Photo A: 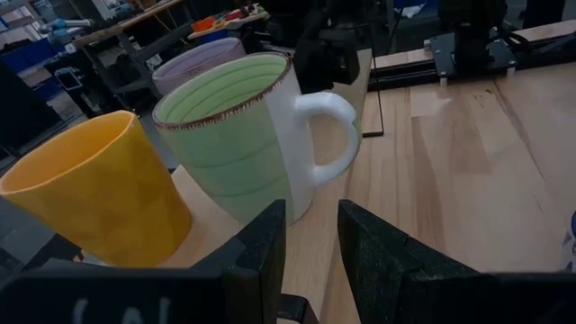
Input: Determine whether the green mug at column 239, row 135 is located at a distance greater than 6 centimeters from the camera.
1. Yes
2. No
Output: 1
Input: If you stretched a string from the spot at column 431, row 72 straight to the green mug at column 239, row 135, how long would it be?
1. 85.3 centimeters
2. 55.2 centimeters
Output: 2
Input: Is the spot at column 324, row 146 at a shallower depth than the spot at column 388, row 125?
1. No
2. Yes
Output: 2
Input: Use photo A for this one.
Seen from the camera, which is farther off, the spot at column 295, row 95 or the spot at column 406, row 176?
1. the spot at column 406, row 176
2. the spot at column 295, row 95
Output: 1
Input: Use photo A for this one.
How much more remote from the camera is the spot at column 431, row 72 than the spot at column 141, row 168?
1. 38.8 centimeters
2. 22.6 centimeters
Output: 1
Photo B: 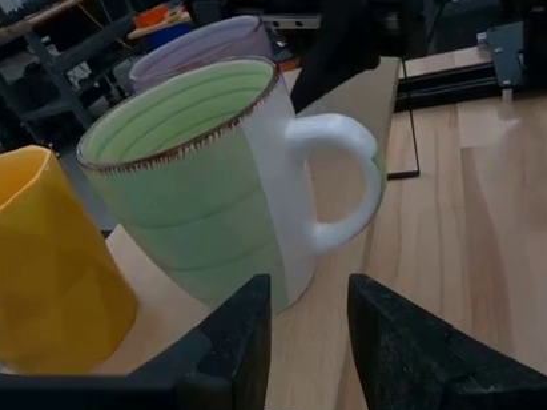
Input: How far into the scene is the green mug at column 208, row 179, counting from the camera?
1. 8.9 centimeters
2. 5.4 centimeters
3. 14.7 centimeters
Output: 3
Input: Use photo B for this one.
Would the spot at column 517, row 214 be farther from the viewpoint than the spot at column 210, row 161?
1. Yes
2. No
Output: 1
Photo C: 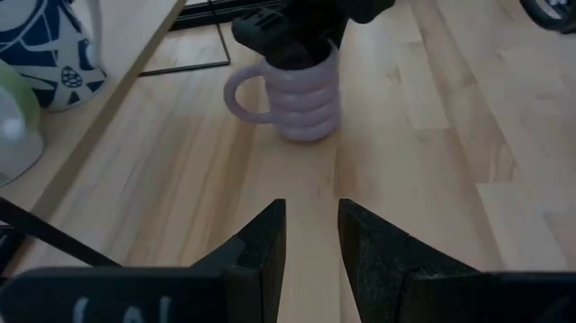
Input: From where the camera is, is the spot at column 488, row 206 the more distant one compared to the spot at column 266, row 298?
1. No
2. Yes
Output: 2
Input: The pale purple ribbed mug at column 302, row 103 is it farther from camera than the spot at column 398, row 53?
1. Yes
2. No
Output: 2
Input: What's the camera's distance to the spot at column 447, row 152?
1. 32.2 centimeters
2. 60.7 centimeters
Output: 1
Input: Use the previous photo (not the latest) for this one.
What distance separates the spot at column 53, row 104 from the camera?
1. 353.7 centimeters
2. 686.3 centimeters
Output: 1
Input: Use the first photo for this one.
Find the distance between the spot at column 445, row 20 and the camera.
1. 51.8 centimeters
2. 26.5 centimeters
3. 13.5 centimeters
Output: 1
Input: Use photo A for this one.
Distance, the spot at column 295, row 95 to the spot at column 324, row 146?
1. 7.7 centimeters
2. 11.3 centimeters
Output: 2
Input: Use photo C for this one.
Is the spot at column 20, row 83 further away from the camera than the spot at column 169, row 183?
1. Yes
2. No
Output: 2
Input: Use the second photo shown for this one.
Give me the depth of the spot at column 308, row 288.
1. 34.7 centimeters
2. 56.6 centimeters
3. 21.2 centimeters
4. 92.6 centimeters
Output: 3
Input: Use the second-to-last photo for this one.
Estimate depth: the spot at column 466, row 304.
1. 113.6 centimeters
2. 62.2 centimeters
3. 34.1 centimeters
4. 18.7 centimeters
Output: 3
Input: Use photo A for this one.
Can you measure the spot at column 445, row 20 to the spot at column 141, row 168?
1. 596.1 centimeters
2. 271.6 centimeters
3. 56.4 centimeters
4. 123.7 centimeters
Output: 3
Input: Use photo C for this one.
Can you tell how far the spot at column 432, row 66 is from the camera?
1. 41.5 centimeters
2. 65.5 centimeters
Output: 1
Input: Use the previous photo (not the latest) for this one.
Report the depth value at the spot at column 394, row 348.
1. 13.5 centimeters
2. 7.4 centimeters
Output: 2
